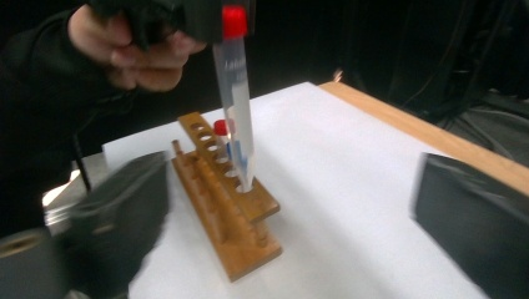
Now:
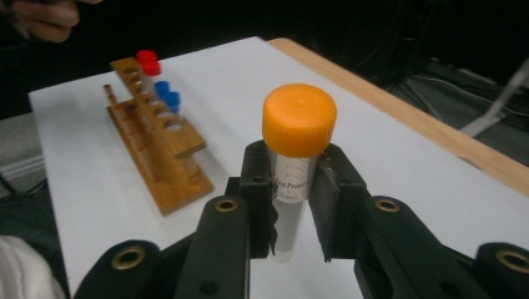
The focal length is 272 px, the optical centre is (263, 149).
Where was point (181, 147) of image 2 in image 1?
[255, 211]
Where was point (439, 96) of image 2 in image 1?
[504, 130]
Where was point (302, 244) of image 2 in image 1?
out of view
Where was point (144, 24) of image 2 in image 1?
[197, 72]
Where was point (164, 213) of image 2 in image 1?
[232, 279]
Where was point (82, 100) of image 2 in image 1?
[149, 151]
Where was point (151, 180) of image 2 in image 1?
[218, 240]
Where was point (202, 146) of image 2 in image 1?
[276, 209]
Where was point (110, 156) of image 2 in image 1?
[175, 210]
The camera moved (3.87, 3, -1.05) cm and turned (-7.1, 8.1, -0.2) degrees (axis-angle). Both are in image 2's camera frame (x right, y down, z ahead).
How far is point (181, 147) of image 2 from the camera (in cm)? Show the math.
Same point in image 1: (255, 211)
Lens distortion: small
Corrected for the turn = (255, 211) rotated by (7.1, -8.1, 0.2) degrees = (216, 177)
Shift in x = 216 - 181 = 35 px
Pixels from centre = 216 - 263 = -47 px
Depth = (focal length × move right - pixels from centre × move ahead) / shift = (272 × 3.87 - (-47) × (-1.05)) / 35 = (1052.64 - 49.35) / 35 = 1003.29 / 35 = 28.7 cm
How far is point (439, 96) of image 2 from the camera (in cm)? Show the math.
Same point in image 1: (504, 130)
Lens distortion: small
Corrected for the turn = (504, 130) rotated by (7.1, -8.1, 0.2) degrees = (446, 100)
Shift in x = 446 - 439 = 7 px, too small to triangulate
Depth ≈ 170.0 cm
